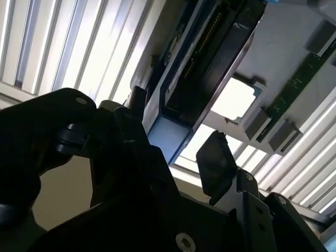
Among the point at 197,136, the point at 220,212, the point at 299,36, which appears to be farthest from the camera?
the point at 197,136

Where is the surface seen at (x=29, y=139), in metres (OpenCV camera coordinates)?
(-0.042, 0.004, 0.076)

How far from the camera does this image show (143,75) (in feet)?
0.869

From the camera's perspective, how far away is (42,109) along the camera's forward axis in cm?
9.0

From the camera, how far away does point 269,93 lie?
0.932 ft

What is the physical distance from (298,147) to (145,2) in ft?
0.839

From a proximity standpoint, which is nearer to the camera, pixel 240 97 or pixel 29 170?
pixel 29 170

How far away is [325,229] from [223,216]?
420mm

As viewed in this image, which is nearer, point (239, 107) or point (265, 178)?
point (239, 107)

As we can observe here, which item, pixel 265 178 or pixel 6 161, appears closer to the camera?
pixel 6 161

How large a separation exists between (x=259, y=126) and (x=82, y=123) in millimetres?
234

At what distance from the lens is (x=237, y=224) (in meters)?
0.088

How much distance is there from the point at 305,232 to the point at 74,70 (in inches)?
10.75

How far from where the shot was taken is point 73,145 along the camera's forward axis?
0.099 meters

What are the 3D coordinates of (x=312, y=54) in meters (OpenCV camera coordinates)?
(0.144, -0.072, 0.254)

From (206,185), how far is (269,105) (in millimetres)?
187

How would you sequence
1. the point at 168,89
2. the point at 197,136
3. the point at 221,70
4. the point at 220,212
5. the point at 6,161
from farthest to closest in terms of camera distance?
the point at 197,136, the point at 168,89, the point at 221,70, the point at 220,212, the point at 6,161

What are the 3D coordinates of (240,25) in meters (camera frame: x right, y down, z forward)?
(0.031, -0.043, 0.110)

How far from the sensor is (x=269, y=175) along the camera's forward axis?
0.358m

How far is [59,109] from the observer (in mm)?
94

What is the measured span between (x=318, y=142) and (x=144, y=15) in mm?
263

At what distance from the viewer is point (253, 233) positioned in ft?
0.259

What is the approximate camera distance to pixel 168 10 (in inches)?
9.63
